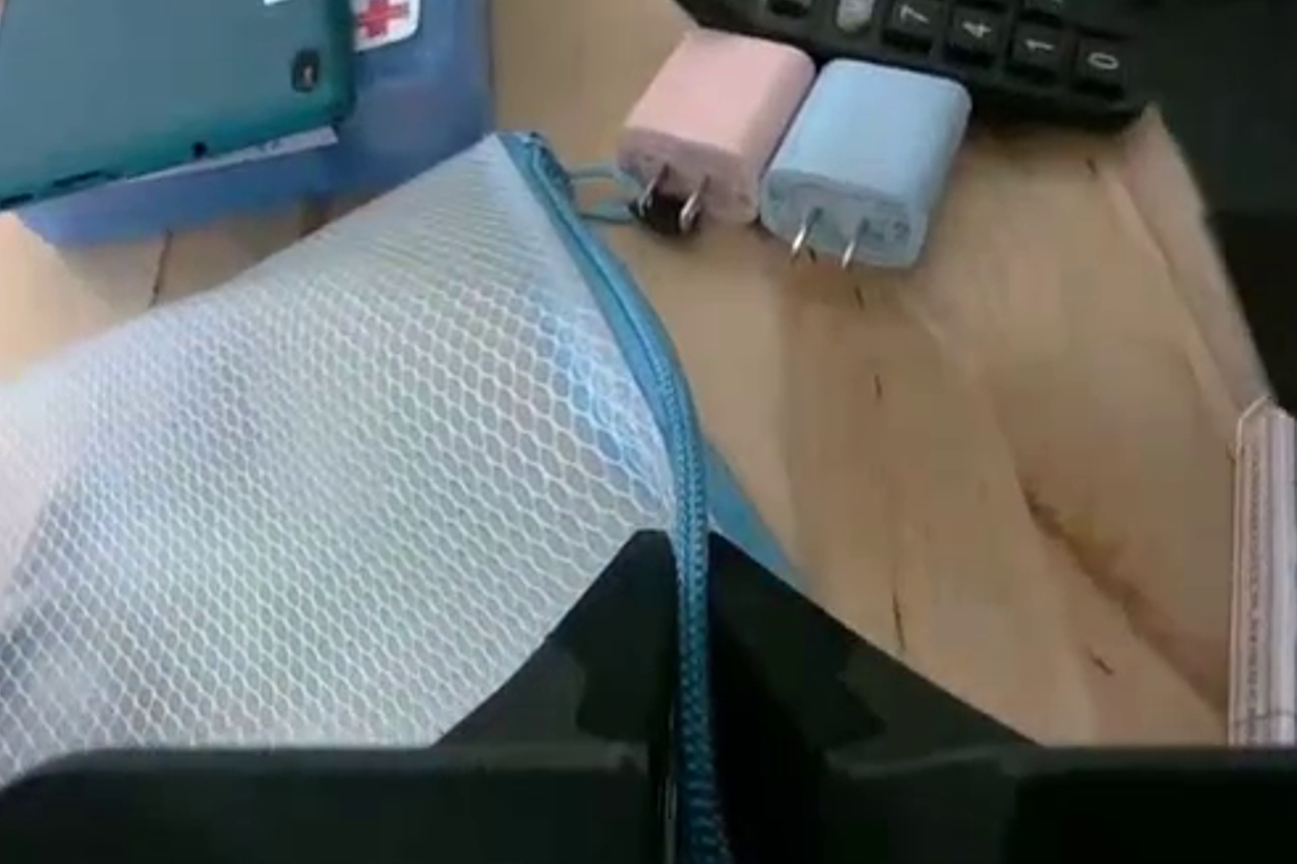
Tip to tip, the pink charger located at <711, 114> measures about 6.0 cm.
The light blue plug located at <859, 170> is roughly 4.2 cm across.
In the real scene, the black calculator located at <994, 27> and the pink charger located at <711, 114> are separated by 8.5 cm, point to point.
